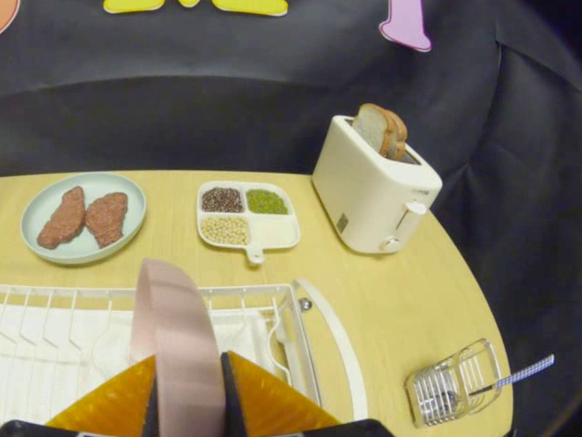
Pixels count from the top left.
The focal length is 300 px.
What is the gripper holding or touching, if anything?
It is holding a pale pink, curved object between its orange fingers.
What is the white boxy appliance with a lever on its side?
A toaster
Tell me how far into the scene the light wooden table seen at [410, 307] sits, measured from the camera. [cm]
42.6 cm.
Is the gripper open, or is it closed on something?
Closed on something
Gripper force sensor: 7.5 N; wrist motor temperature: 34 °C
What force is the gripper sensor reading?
7.5 N
